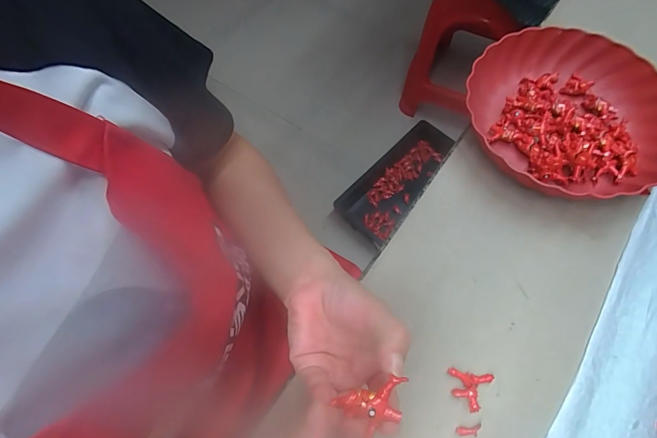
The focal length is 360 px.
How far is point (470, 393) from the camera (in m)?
0.330
